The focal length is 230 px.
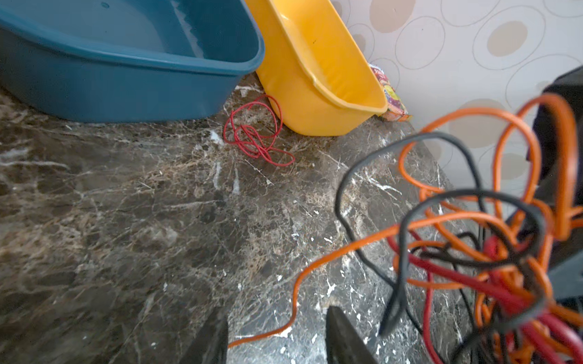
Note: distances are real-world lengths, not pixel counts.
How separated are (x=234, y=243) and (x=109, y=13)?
7.96 inches

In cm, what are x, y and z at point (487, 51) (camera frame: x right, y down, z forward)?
(41.2, -25.8, 52.6)

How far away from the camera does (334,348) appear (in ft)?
0.267

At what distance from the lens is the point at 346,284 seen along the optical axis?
217 millimetres

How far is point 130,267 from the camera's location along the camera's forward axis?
12.1 cm

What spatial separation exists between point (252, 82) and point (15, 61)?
0.195m

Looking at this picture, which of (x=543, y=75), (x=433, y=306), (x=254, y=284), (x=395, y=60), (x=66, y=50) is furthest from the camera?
(x=395, y=60)

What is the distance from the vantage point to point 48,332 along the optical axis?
0.305ft

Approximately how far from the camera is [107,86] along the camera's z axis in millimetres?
114

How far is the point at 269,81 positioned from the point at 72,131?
17.6 centimetres

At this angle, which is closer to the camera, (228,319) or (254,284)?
(228,319)

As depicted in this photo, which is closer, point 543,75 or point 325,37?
point 325,37

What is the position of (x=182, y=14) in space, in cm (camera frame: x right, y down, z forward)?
(-11.1, -15.7, 23.0)

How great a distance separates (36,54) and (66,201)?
0.218 ft

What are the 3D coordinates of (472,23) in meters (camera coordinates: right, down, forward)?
(0.380, -0.314, 0.526)

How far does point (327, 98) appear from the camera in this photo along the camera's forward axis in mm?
216

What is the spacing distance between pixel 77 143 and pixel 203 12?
16.0 centimetres

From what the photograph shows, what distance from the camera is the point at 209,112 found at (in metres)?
0.184

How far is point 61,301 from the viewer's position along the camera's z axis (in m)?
0.100

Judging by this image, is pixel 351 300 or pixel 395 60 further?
pixel 395 60

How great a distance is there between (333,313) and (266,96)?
0.745 ft

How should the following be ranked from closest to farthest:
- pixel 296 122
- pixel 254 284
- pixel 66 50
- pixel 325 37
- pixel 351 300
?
pixel 66 50, pixel 254 284, pixel 351 300, pixel 296 122, pixel 325 37

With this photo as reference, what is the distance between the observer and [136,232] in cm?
13.0
